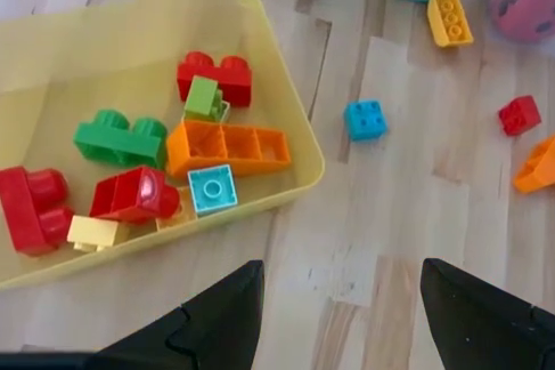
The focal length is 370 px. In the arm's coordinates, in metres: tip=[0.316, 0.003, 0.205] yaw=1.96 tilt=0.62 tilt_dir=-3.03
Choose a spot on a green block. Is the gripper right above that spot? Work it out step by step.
Green block: at (111, 144)
Going straight down, the gripper lands at: (277, 293)
Error right in the image ≈ -0.137 m
Error up in the image ≈ 0.114 m
Image right, in the arm's axes = (cos(yaw), sin(yaw)) = (cos(1.96), sin(1.96)) = (-0.379, 0.925)
Image up, in the arm's axes = (-sin(yaw), cos(yaw)) = (-0.925, -0.379)
Move = error right × image right + error up × image up = -0.137 × (-0.379, 0.925) + 0.114 × (-0.925, -0.379) = (-0.054, -0.170) m
Target = tip + move = (0.316, 0.003) + (-0.054, -0.170) = (0.262, -0.167) m
Length of the move = √((-0.054)² + (-0.170)²) = 0.178 m
Lined up (within 0.02 m)? 0.178 ≥ 0.02, so no
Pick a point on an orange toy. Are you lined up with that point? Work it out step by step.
Orange toy: at (554, 166)
Going straight down, the gripper lands at: (277, 293)
Error right in the image ≈ 0.276 m
Error up in the image ≈ 0.125 m
Image right, in the arm's axes = (cos(yaw), sin(yaw)) = (cos(1.96), sin(1.96)) = (-0.379, 0.925)
Image up, in the arm's axes = (-sin(yaw), cos(yaw)) = (-0.925, -0.379)
Move = error right × image right + error up × image up = 0.276 × (-0.379, 0.925) + 0.125 × (-0.925, -0.379) = (-0.220, 0.208) m
Target = tip + move = (0.316, 0.003) + (-0.220, 0.208) = (0.096, 0.211) m
Length of the move = √((-0.220)² + 0.208²) = 0.303 m
Lined up (within 0.02 m)? 0.303 ≥ 0.02, so no
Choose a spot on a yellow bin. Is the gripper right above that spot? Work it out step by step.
Yellow bin: at (40, 69)
Going straight down, the gripper lands at: (277, 293)
Error right in the image ≈ -0.210 m
Error up in the image ≈ 0.187 m
Image right, in the arm's axes = (cos(yaw), sin(yaw)) = (cos(1.96), sin(1.96)) = (-0.379, 0.925)
Image up, in the arm's axes = (-sin(yaw), cos(yaw)) = (-0.925, -0.379)
Move = error right × image right + error up × image up = -0.210 × (-0.379, 0.925) + 0.187 × (-0.925, -0.379) = (-0.093, -0.265) m
Target = tip + move = (0.316, 0.003) + (-0.093, -0.265) = (0.223, -0.262) m
Length of the move = √((-0.093)² + (-0.265)²) = 0.281 m
Lined up (within 0.02 m)? 0.281 ≥ 0.02, so no
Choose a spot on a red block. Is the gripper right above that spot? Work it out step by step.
Red block: at (32, 192)
Going straight down, the gripper lands at: (277, 293)
Error right in the image ≈ -0.191 m
Error up in the image ≈ 0.073 m
Image right, in the arm's axes = (cos(yaw), sin(yaw)) = (cos(1.96), sin(1.96)) = (-0.379, 0.925)
Image up, in the arm's axes = (-sin(yaw), cos(yaw)) = (-0.925, -0.379)
Move = error right × image right + error up × image up = -0.191 × (-0.379, 0.925) + 0.073 × (-0.925, -0.379) = (0.005, -0.204) m
Target = tip + move = (0.316, 0.003) + (0.005, -0.204) = (0.321, -0.201) m
Length of the move = √(0.005² + (-0.204)²) = 0.204 m
Lined up (within 0.02 m)? 0.204 ≥ 0.02, so no
